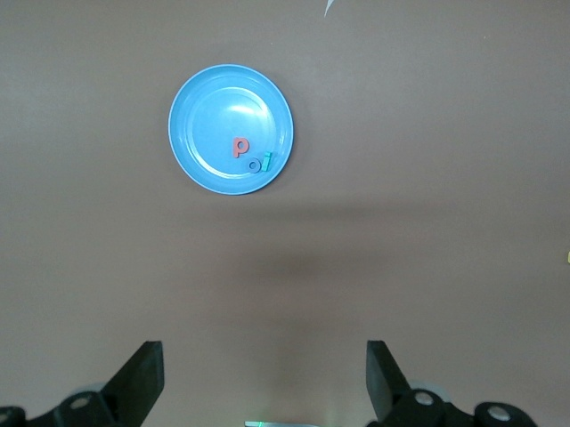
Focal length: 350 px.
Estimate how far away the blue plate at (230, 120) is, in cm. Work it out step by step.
True size: about 19.8 cm
Opposite edges: (231, 65), (231, 194)
Size in the image = 194 - 65 = 129 px
Distance from the camera = focal length * true size / size in the image = 350 * 19.8 / 129 = 53.7 cm
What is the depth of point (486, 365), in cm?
61.2
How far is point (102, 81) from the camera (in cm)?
56.0
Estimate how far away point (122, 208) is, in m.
0.607
